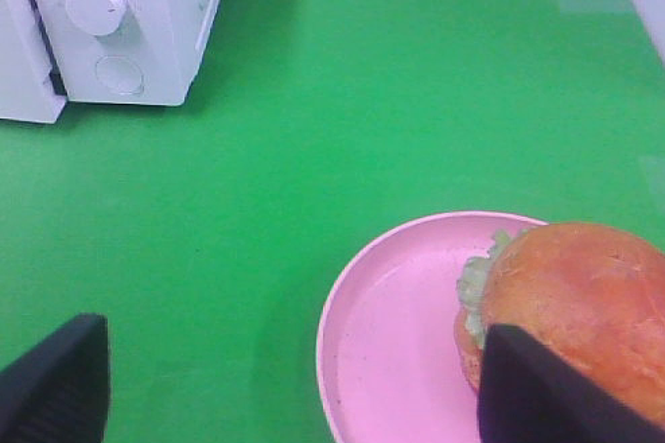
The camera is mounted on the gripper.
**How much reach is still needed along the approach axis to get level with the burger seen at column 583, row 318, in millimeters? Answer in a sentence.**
The gripper's remaining advance to be level with the burger seen at column 583, row 318 is 152 millimeters.

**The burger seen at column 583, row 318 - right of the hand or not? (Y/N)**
Y

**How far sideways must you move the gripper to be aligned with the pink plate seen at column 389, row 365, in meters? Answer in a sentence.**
The side offset from the fingertips to the pink plate seen at column 389, row 365 works out to 0.05 meters right.

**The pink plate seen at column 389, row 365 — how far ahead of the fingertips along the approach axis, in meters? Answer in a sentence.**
The along-axis distance from the fingertips to the pink plate seen at column 389, row 365 works out to 0.22 meters.

